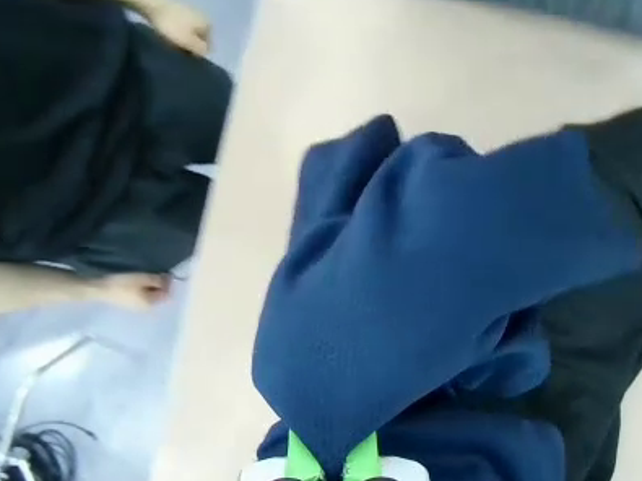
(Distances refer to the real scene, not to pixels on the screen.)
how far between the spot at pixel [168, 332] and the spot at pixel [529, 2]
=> Approximately 55.0 in.
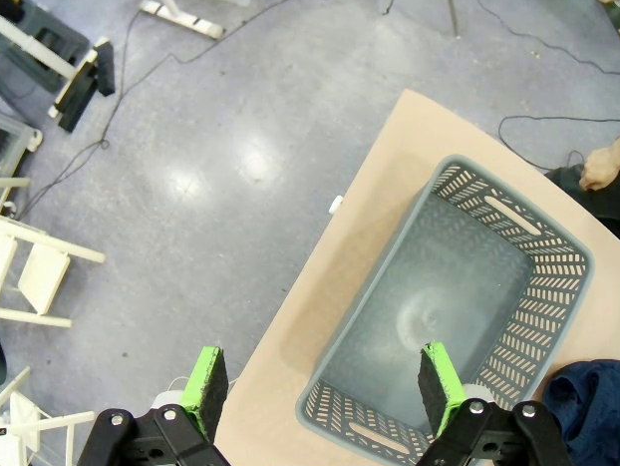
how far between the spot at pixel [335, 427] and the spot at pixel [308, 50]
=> Approximately 54.3 in.
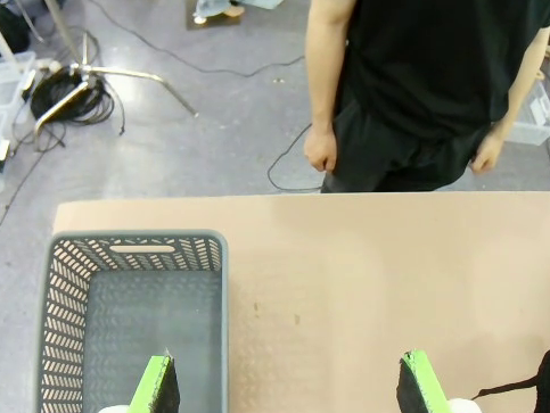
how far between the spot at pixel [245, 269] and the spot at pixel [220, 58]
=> Approximately 61.5 in.
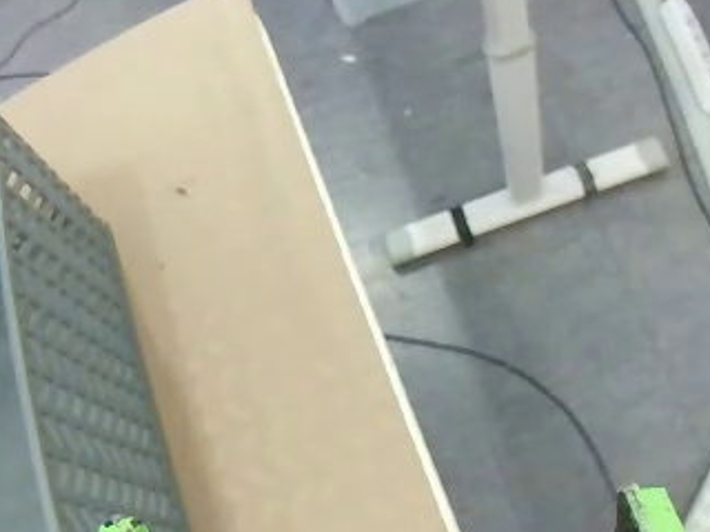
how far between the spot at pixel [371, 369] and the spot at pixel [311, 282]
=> Approximately 2.2 in.
